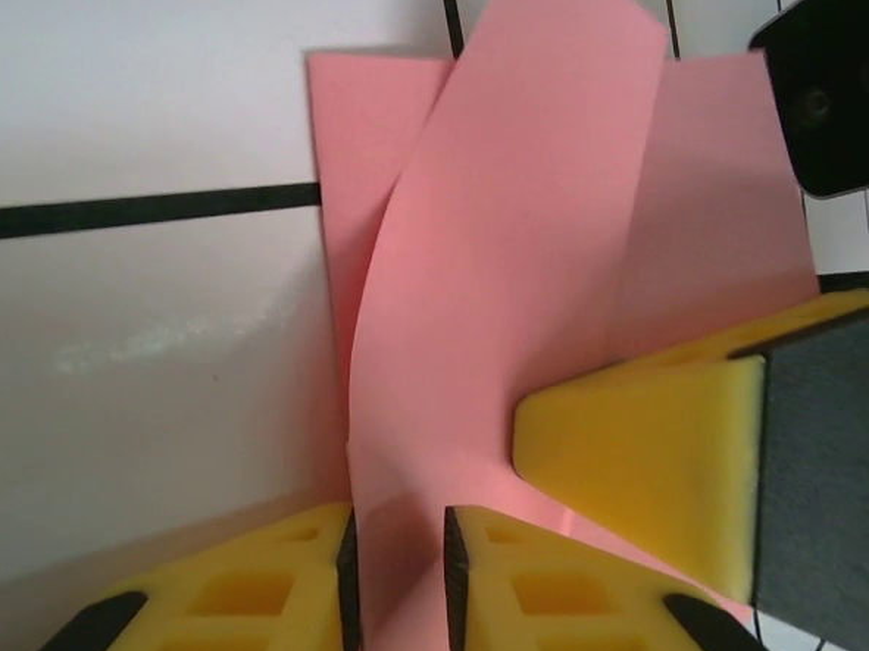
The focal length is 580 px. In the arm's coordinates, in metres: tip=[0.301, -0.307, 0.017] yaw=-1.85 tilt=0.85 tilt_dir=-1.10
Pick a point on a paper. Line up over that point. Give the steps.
Paper: at (516, 257)
Where the gripper would land: (380, 523)
Gap right in the image ≈ 0.027 m
Gap up in the image ≈ 0.048 m
Image right, in the arm's axes = (cos(yaw), sin(yaw)) = (cos(-1.85), sin(-1.85)) = (-0.276, -0.961)
Image up, in the arm's axes = (-sin(yaw), cos(yaw)) = (0.961, -0.276)
Move = gap right * image right + gap up * image up = 0.027 * (-0.276, -0.961) + 0.048 * (0.961, -0.276) = (0.039, -0.039) m
Goal = tip + move = (0.301, -0.307) + (0.039, -0.039) = (0.340, -0.346) m
Length of the move = sqrt(0.039^2 + (-0.039)^2) = 0.055 m
Lined up to begin with (within 0.02 m)? 0.055 >= 0.02, so no
